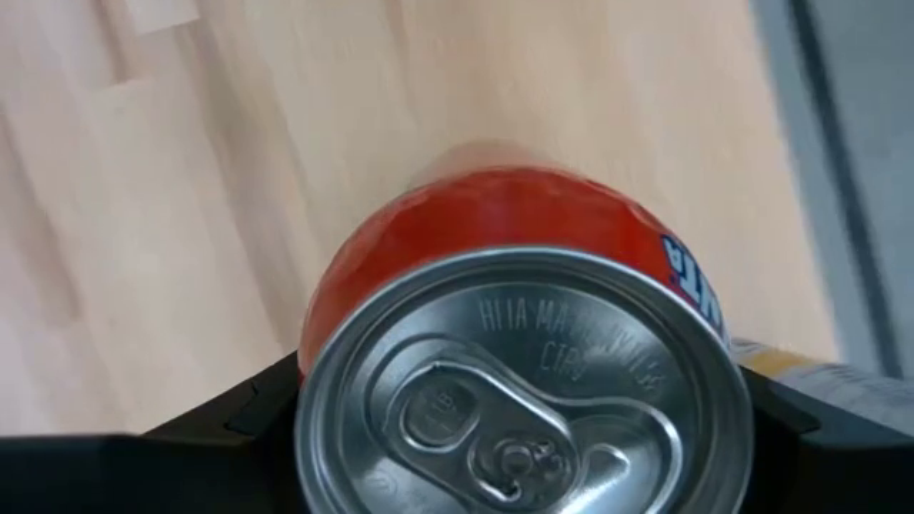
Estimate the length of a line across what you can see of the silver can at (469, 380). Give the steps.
True size ≈ 6.4 cm
Edge pixels: (307, 380), (741, 380)
Size in pixels = 741 - 307 = 434 px
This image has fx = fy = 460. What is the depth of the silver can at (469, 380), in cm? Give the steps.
Distance = focal length × true size / size in pixels = 460 × 6.4 / 434 = 6.8 cm
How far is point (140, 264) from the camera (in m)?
0.301
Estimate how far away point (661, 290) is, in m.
0.064
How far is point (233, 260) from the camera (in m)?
0.308
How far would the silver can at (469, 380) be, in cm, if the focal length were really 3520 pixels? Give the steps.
Distance = focal length × true size / size in pixels = 3520 × 6.4 / 434 = 51.9 cm
